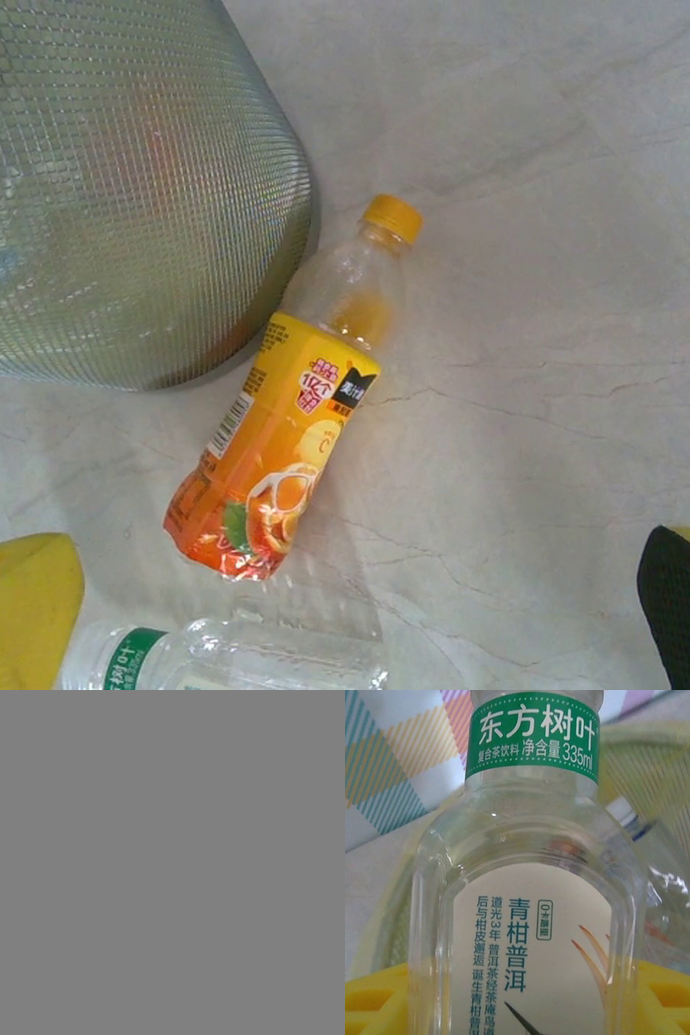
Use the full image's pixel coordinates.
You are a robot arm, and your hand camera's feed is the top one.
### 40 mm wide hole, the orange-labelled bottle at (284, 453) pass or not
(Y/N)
N

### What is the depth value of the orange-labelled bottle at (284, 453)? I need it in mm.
Approximately 267 mm

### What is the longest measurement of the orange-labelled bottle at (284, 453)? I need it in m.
Approximately 0.201 m

